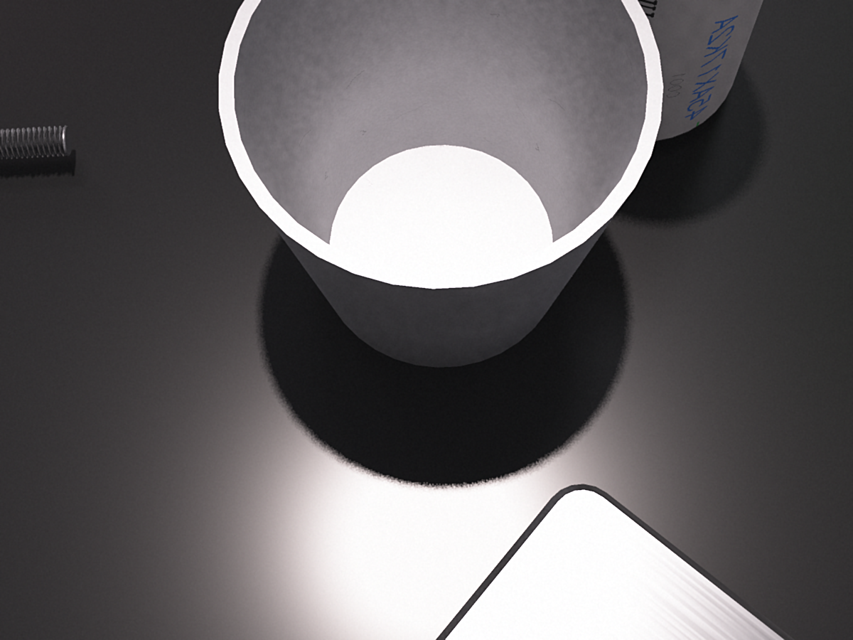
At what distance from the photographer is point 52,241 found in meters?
0.385

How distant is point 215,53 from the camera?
0.404 meters

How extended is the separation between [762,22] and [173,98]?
0.159 metres

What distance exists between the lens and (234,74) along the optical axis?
0.991ft

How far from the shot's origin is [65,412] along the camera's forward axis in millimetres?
370

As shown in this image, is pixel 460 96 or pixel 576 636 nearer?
pixel 576 636

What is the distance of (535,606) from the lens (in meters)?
0.340

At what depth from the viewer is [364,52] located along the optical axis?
1.146 feet

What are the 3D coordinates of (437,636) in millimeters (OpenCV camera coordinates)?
(3, 74, 350)

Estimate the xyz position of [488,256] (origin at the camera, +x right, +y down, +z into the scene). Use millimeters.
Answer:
(16, -16, 378)

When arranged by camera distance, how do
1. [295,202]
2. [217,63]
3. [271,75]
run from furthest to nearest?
1. [217,63]
2. [295,202]
3. [271,75]

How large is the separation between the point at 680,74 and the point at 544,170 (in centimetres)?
4.1

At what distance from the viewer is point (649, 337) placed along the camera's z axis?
1.228ft

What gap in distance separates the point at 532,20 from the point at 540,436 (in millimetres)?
100

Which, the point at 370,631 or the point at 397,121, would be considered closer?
the point at 370,631

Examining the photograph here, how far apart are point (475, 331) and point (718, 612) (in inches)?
3.32

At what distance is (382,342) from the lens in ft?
1.170
